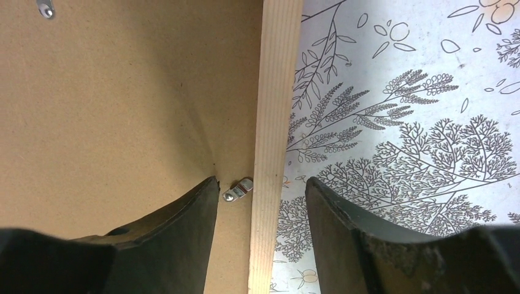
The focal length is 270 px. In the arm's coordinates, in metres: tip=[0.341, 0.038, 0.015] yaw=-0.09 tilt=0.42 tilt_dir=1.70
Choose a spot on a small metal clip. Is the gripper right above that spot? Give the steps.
Small metal clip: pixel (237, 192)
Where the gripper would land: (261, 181)
Offset right in the picture ≈ -0.014 m
Offset up in the picture ≈ -0.009 m
Picture right, in the arm's axes = (cos(yaw), sin(yaw)) = (cos(-0.09), sin(-0.09)) = (0.996, -0.090)
Picture up, in the arm's axes = (-sin(yaw), cos(yaw)) = (0.090, 0.996)
Move = offset right · picture right + offset up · picture up = -0.014 · (0.996, -0.090) + (-0.009) · (0.090, 0.996) = (-0.015, -0.008) m
New position = tip + move = (0.341, 0.038) + (-0.015, -0.008) = (0.326, 0.030) m
Distance to move = √((-0.015)² + (-0.008)²) = 0.017 m
Lined up (within 0.02 m)? 0.017 < 0.02, so yes
